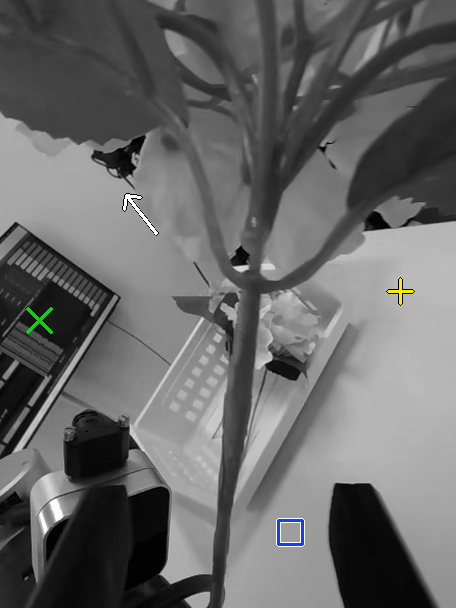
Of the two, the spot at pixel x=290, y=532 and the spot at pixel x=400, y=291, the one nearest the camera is the spot at pixel x=290, y=532.
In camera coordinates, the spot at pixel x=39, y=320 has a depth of 1.845 metres.
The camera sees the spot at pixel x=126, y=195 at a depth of 2.133 metres.
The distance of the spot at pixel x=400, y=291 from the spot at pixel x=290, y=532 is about 0.345 metres.
